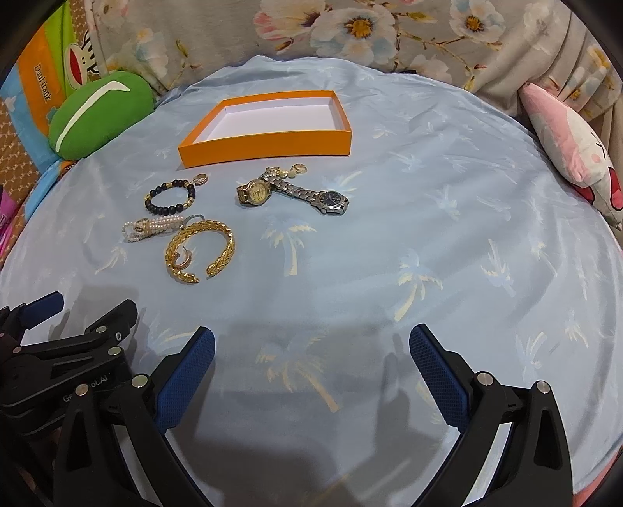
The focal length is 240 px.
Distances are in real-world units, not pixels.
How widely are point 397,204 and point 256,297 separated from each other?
0.146m

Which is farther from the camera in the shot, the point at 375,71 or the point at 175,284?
the point at 375,71

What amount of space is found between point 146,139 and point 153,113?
164 millimetres

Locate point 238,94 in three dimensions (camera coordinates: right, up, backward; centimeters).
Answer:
(-17.7, 39.7, -44.9)

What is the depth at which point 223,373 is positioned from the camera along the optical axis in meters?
0.123

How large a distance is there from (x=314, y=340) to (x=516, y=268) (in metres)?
0.189

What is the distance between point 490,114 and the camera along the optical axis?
415 millimetres

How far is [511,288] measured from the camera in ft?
0.494

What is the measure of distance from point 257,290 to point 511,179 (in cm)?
37.6

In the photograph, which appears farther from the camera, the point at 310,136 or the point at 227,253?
the point at 310,136

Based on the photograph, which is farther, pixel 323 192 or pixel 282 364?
pixel 323 192

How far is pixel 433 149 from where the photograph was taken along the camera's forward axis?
274mm

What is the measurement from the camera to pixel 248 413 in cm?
11.0

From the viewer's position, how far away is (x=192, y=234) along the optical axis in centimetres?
18.9

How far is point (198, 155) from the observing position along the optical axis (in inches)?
9.55

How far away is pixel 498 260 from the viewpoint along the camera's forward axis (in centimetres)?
16.7

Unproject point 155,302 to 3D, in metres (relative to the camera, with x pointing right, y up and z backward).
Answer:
(-0.117, -0.029, -0.150)

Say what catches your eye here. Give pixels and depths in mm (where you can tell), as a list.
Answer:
- pearl keychain (151, 227): 185 mm
- gold watch (254, 190): 200 mm
- gold cuff bracelet (200, 252)
- empty orange box (268, 145): 243 mm
- silver watch (315, 196): 205 mm
- pink plush (572, 145)
